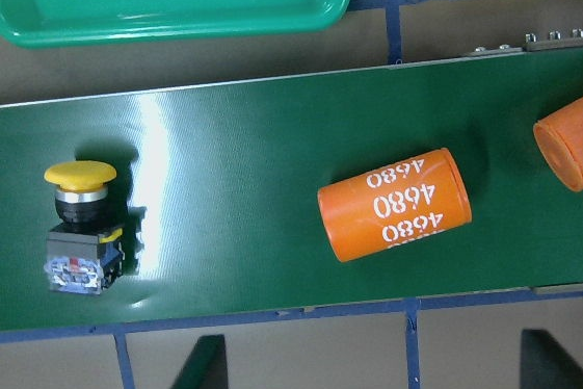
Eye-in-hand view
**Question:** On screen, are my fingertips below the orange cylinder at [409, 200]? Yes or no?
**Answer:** Yes.

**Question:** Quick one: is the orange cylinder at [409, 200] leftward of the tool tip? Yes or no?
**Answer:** No

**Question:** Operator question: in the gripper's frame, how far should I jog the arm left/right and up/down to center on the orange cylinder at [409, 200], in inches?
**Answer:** You'd move 1.1 in right and 1.1 in up.

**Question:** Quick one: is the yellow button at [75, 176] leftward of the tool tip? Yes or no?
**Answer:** Yes

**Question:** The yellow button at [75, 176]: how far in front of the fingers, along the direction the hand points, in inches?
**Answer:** 5.1 in forward.

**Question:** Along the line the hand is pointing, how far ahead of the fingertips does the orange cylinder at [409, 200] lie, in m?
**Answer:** It's 0.108 m.

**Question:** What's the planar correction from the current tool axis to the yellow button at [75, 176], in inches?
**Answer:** Move the gripper 6.5 in left and 1.5 in up.

